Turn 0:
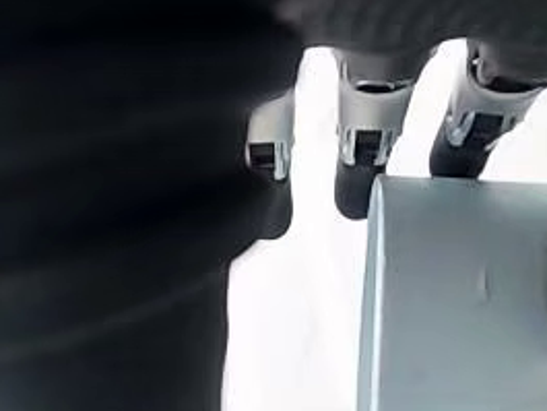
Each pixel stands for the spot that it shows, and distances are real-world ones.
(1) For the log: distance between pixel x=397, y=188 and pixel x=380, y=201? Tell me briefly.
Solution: Between pixel x=397, y=188 and pixel x=380, y=201, the distance is 4 millimeters.
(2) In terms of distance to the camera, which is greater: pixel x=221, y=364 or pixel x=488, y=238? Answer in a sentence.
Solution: Of pixel x=221, y=364 and pixel x=488, y=238, the camera is farther from pixel x=488, y=238.
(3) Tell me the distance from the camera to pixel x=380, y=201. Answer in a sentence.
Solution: In this image, the depth of pixel x=380, y=201 is roughly 115 millimeters.
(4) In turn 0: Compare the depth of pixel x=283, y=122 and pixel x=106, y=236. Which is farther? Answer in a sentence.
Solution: Between pixel x=283, y=122 and pixel x=106, y=236, the one lying at greater depth is pixel x=283, y=122.
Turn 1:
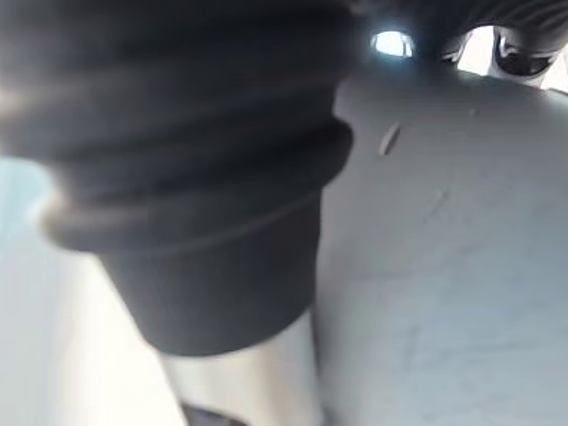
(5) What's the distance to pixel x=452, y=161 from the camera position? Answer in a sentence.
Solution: From where the picture was taken, pixel x=452, y=161 is about 85 millimeters away.
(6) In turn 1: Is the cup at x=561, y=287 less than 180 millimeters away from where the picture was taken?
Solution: Yep.
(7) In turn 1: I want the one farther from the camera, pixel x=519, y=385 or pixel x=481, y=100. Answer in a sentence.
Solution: Of the pair pixel x=519, y=385 and pixel x=481, y=100, the one farther out is pixel x=481, y=100.
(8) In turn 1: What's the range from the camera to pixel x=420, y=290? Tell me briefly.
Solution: Measured from the camera, pixel x=420, y=290 is 78 millimeters away.
